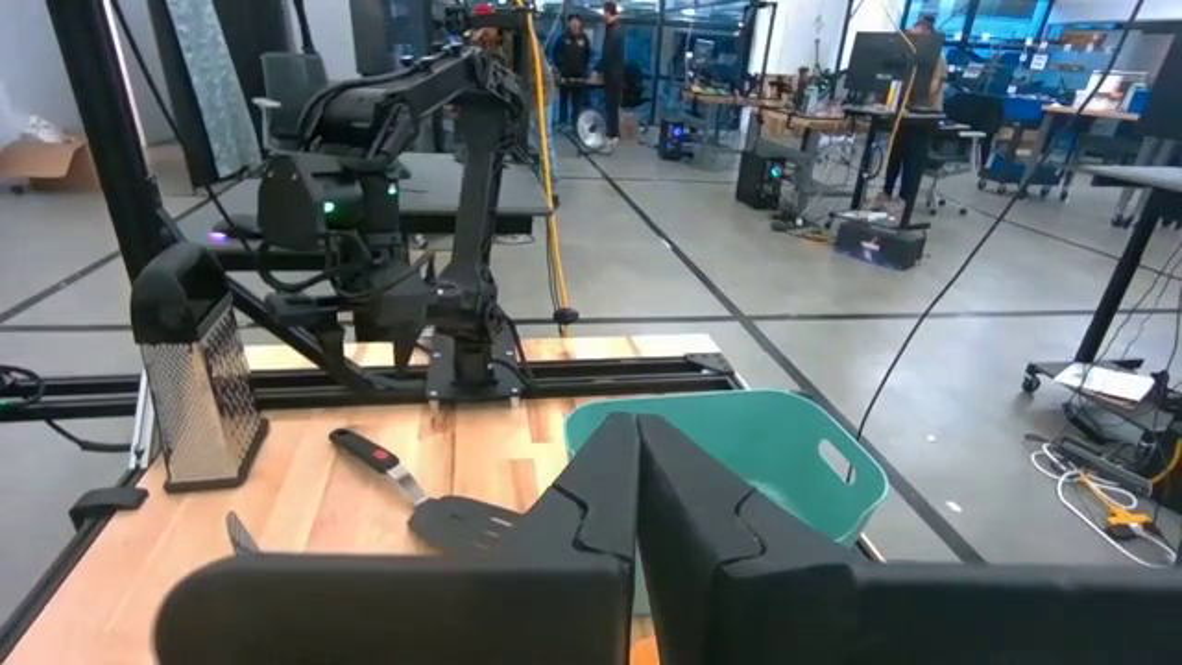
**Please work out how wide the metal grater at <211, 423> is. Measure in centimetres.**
10.3

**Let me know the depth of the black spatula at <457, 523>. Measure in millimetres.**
583

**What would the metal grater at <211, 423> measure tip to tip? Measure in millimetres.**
257

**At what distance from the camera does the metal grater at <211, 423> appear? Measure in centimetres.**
60.9

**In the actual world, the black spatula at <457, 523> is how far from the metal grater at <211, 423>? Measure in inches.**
10.9

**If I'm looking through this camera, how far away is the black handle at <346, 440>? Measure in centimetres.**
69.3

